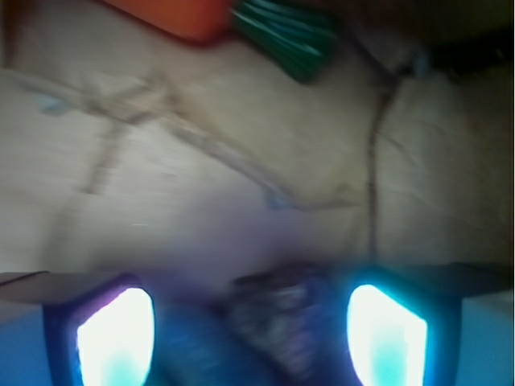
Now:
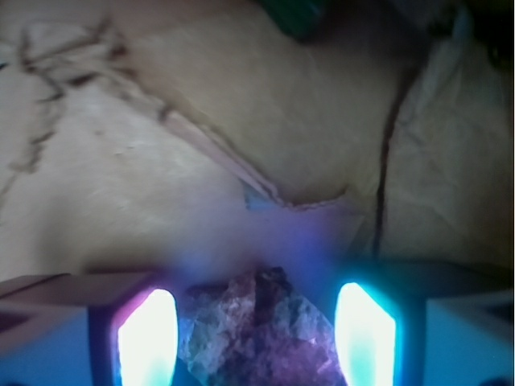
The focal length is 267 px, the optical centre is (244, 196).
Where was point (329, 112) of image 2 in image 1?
[326, 132]
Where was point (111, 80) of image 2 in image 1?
[162, 117]
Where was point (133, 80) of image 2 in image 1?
[181, 117]
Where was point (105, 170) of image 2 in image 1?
[158, 185]
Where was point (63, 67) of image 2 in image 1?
[122, 108]
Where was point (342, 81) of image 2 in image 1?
[334, 109]
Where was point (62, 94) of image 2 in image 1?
[122, 129]
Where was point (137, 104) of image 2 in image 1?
[182, 135]
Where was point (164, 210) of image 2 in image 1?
[206, 214]
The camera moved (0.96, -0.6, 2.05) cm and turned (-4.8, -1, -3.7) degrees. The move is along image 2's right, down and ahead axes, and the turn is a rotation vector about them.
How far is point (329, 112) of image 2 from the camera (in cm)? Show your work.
Match in image 1: (326, 132)
Lens distortion: small
Without the rotation = (326, 132) rotated by (4.8, 1, 3.7) degrees = (338, 113)
Parallax in x = 338 - 329 = 9 px, too small to triangulate
Depth by eye ≈ 6.9 cm
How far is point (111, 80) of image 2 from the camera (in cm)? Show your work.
Match in image 1: (162, 117)
Lens distortion: too large to triangulate
Depth by eye ≈ 6.5 cm
